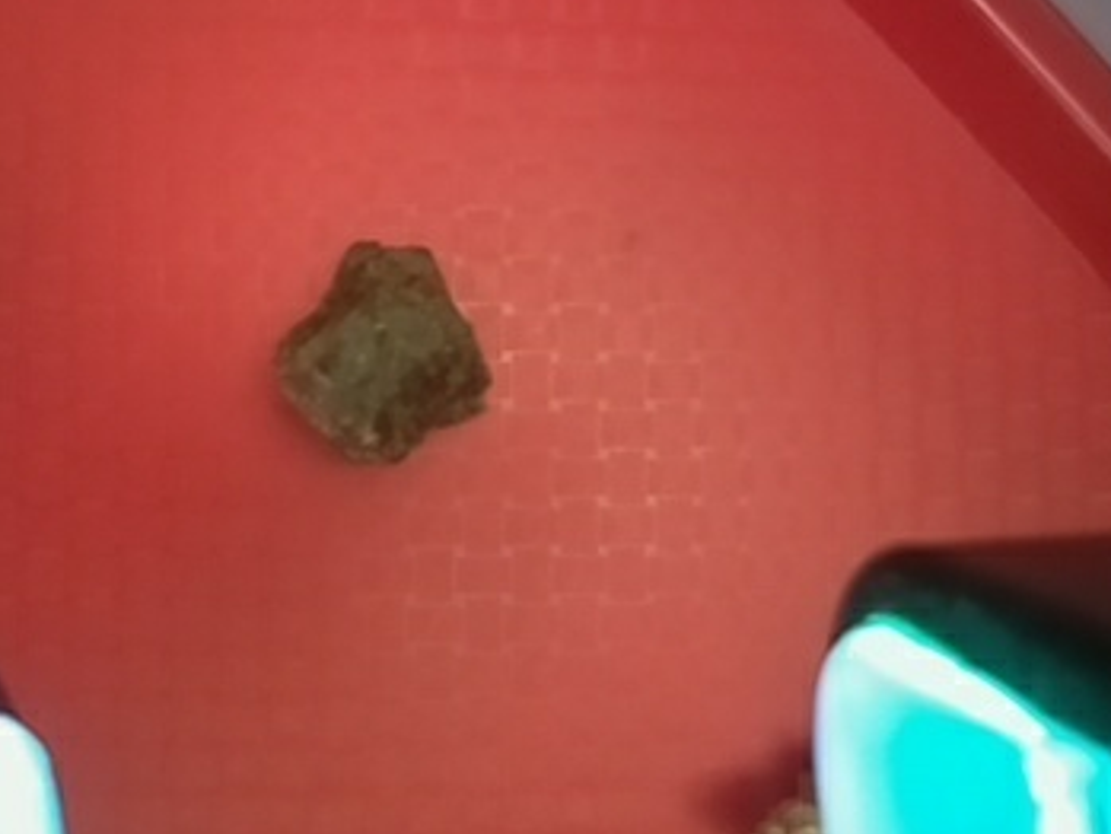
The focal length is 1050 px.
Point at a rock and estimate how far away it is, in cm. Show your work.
Position in the image: (386, 351)
Endpoints: (286, 405), (457, 306)
Size in the image = √((457 - 286)² + (405 - 306)²) = 198 px
True size ≈ 3.1 cm
Depth = focal length · true size / size in the image = 1050 · 3.1 / 198 = 16.4 cm
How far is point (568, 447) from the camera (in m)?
0.181
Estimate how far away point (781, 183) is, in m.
0.185
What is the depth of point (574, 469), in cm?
18.1
